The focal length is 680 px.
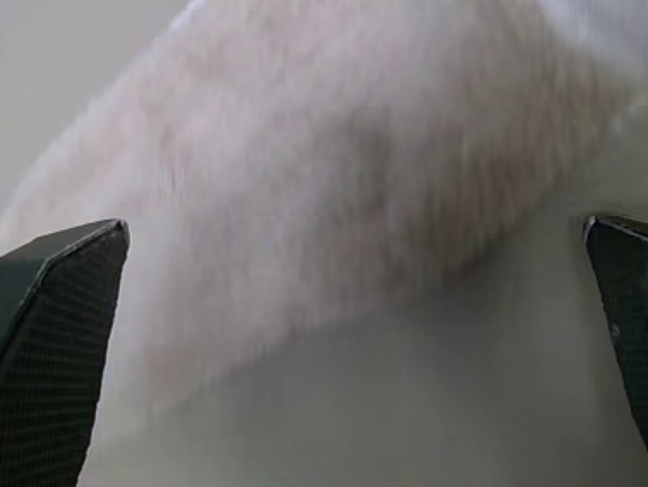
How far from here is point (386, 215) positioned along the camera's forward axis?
11.1 centimetres

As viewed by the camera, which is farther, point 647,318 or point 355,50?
point 355,50

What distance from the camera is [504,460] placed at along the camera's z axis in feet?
0.321

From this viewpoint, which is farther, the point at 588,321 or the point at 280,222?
the point at 280,222

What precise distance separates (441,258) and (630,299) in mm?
27

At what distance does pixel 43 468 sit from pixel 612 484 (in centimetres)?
6.8

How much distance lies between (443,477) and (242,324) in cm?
5.0

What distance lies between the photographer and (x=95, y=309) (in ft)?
0.291

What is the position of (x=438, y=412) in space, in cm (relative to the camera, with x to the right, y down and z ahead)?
(1.7, 2.5, 10.4)

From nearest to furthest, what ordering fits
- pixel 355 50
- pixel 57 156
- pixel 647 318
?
1. pixel 647 318
2. pixel 355 50
3. pixel 57 156

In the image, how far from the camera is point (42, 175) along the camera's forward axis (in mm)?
251

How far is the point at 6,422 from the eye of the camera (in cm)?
6.3

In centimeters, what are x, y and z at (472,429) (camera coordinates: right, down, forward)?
(2.1, 2.7, 10.1)

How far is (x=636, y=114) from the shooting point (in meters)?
0.091

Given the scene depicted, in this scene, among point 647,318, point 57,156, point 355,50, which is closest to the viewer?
point 647,318

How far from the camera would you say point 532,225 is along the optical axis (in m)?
0.098

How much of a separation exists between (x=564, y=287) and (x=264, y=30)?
8.6cm

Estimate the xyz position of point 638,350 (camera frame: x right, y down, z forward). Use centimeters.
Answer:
(3.9, 1.3, 8.6)

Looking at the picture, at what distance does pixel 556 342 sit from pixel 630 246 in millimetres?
18

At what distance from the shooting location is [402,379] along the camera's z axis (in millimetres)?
108

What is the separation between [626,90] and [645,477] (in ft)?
0.162

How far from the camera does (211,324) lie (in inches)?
5.63

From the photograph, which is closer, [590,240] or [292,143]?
[590,240]
